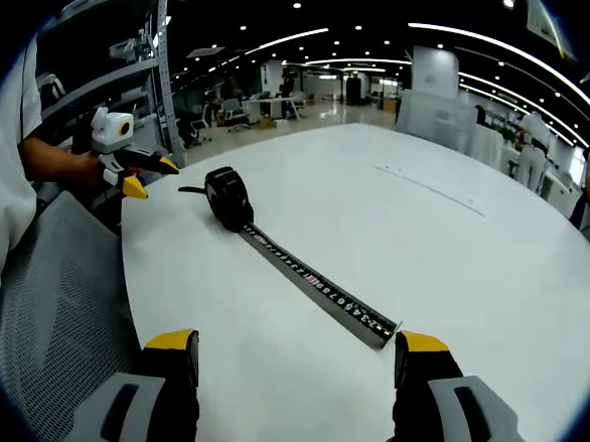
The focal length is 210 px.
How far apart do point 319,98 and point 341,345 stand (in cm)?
633.9

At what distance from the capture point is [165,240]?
31.6cm

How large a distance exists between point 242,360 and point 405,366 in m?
0.140

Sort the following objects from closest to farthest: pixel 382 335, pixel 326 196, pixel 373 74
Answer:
pixel 382 335, pixel 326 196, pixel 373 74

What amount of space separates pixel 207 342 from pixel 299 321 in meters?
0.092

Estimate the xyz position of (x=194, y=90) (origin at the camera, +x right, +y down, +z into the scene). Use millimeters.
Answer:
(-2766, -3625, 4601)

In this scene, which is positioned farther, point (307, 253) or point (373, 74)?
point (373, 74)

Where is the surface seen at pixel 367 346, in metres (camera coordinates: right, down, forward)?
(0.064, 0.111, 0.157)

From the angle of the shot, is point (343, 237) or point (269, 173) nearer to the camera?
point (343, 237)

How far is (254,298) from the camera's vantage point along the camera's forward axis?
0.684 ft

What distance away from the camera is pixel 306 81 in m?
5.176

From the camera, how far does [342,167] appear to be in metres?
0.491

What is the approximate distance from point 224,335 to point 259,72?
664.1cm

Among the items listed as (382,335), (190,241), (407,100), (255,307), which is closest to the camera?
(382,335)

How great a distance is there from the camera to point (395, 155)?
1.781ft

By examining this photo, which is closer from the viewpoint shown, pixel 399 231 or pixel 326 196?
pixel 399 231

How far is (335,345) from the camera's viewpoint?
16.2 cm

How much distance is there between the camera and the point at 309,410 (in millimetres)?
116

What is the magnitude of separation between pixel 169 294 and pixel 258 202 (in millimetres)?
228

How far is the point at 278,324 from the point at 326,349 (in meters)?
0.051

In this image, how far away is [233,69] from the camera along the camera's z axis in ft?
15.704

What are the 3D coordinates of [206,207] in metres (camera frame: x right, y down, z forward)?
(-0.173, -0.026, 0.395)

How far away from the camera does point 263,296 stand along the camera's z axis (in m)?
0.210
